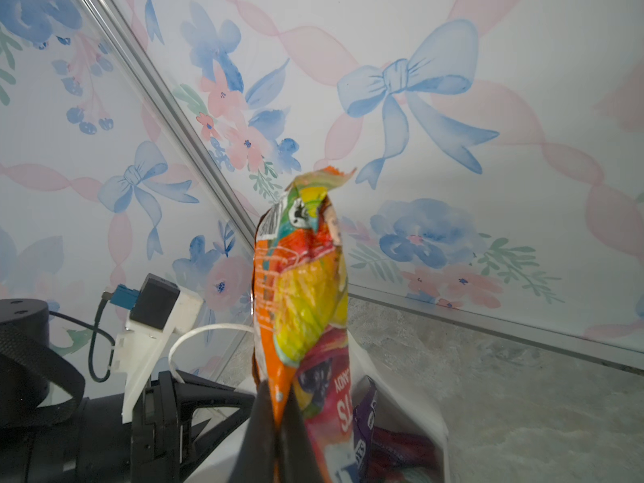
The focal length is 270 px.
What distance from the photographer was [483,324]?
19.05 inches

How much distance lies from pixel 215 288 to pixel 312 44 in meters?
0.505

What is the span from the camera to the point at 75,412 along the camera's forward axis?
163 millimetres

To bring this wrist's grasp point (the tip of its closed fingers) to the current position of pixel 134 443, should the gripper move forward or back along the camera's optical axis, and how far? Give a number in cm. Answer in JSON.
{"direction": "forward", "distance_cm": 6.0}

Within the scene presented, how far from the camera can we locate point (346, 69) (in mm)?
327

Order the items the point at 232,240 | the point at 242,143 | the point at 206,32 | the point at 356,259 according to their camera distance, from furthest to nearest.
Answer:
1. the point at 232,240
2. the point at 356,259
3. the point at 242,143
4. the point at 206,32

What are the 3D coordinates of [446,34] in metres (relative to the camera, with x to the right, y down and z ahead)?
(0.111, -0.179, 0.273)

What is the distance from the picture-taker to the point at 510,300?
46.3 cm

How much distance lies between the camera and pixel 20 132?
0.316m

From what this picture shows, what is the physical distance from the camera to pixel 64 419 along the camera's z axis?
0.157 meters

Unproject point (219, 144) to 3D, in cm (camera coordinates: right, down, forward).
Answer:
(-20.7, -18.1, 51.2)

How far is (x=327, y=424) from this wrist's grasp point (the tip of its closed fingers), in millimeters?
19

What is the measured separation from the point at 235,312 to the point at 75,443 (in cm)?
53.4

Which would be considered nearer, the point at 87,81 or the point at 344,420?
the point at 344,420

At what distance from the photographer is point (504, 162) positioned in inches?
13.06

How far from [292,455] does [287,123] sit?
416 millimetres

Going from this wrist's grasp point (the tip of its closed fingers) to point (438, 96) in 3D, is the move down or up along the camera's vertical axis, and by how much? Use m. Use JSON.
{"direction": "up", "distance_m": 0.194}

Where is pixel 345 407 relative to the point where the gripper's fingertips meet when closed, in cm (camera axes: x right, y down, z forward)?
(2.4, 0.4, 0.4)

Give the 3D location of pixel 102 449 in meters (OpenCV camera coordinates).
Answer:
(-0.147, 0.131, 0.159)

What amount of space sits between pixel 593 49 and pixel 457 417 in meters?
0.400

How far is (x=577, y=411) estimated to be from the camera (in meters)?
0.385

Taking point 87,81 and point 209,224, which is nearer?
point 87,81

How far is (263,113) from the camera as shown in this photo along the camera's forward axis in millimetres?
418

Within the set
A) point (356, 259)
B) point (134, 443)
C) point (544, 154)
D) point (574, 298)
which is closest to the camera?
point (134, 443)

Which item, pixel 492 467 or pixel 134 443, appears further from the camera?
pixel 492 467

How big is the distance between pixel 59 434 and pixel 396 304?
0.518 m

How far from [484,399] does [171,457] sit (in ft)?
1.347
